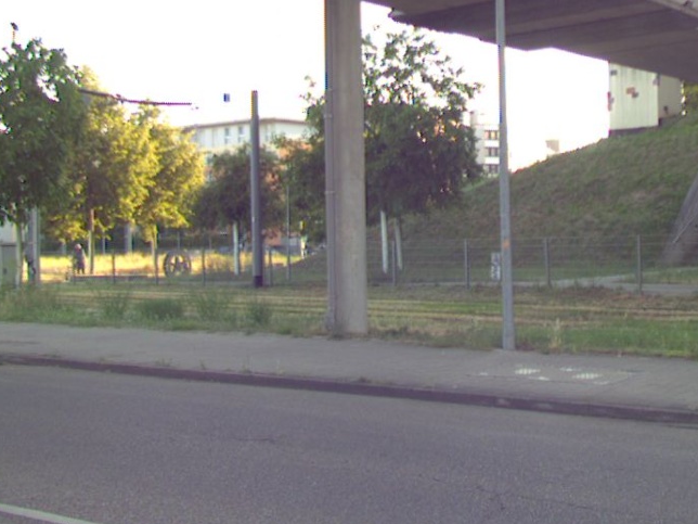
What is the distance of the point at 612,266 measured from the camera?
3757 cm

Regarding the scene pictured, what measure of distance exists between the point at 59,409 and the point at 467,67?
85.9 feet

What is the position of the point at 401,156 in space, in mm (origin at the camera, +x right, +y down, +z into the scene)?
(1605, -3143, 32882)

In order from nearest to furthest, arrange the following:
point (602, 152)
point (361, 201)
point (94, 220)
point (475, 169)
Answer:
point (361, 201)
point (475, 169)
point (602, 152)
point (94, 220)

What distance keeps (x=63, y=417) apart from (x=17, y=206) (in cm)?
1576

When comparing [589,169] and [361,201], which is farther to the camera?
[589,169]

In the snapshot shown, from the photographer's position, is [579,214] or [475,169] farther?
[579,214]

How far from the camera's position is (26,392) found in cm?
1214

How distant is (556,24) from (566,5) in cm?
195

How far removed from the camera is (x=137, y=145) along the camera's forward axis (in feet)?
181

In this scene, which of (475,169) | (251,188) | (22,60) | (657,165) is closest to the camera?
(22,60)

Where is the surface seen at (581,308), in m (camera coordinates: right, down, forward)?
(5.41, 1.05, 25.07)

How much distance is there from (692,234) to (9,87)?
2523 centimetres

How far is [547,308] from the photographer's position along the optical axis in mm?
25351

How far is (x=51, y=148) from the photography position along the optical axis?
23530 millimetres

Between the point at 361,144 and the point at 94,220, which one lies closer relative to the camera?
the point at 361,144

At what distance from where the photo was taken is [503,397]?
1060 cm

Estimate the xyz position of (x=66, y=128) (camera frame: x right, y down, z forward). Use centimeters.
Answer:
(-664, -307, 2551)

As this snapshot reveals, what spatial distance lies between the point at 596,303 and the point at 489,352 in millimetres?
12353

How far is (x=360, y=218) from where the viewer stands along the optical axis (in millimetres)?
17275

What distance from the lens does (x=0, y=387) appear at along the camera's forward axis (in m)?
12.5

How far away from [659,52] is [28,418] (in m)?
20.4

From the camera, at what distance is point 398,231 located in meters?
40.9
